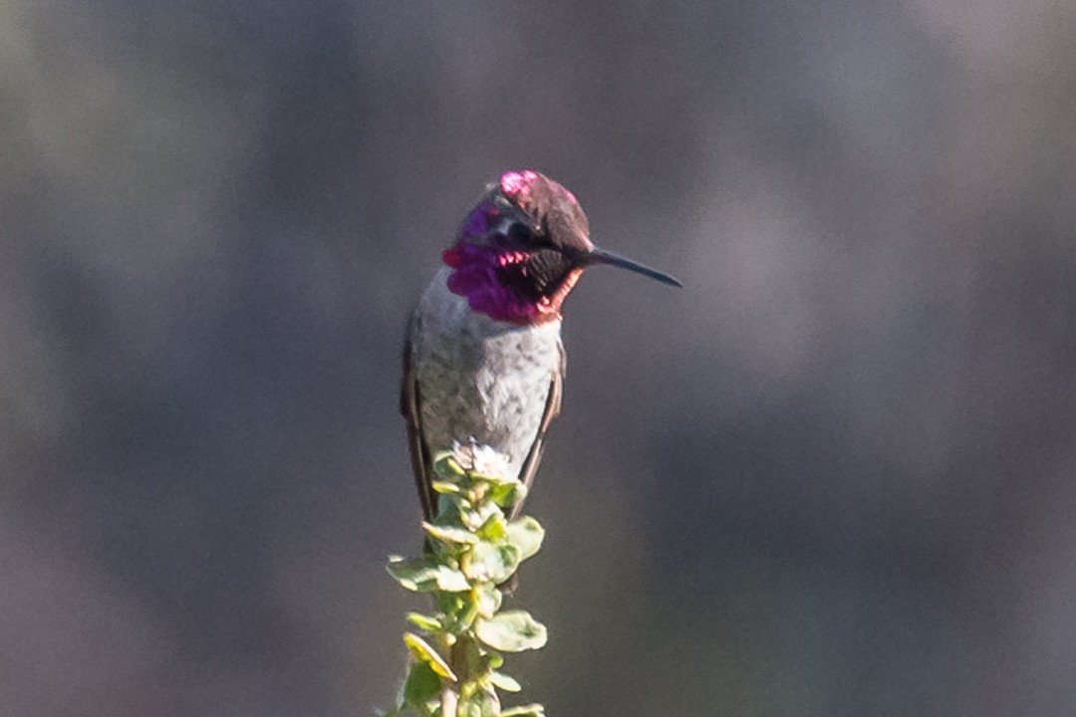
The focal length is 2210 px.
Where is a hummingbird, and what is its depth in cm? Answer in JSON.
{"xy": [497, 328], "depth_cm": 40.6}
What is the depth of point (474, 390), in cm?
41.8
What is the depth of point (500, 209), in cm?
38.5
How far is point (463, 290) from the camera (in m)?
0.405
